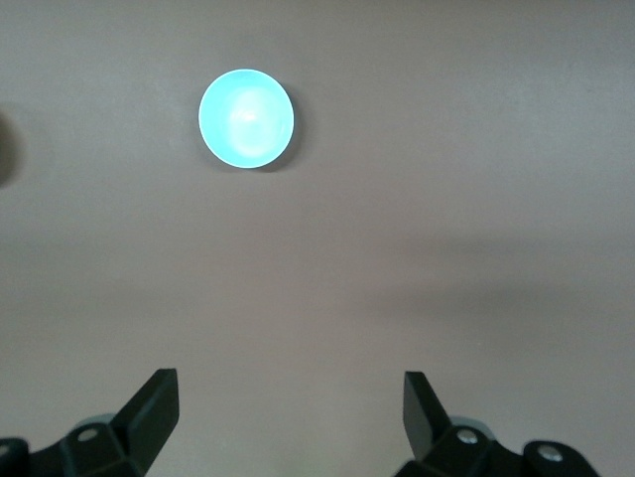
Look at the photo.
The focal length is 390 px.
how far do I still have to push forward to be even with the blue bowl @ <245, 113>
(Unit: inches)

around 14.8 inches

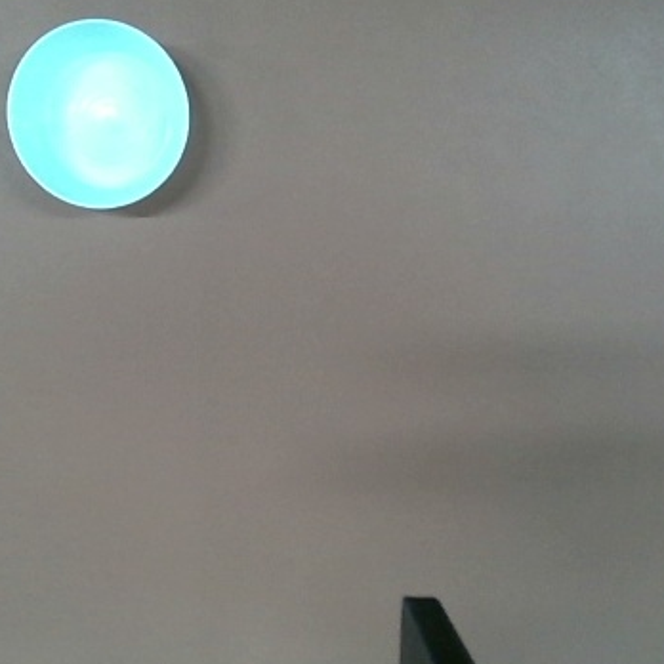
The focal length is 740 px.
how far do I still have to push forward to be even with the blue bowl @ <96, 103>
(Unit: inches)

around 14.8 inches

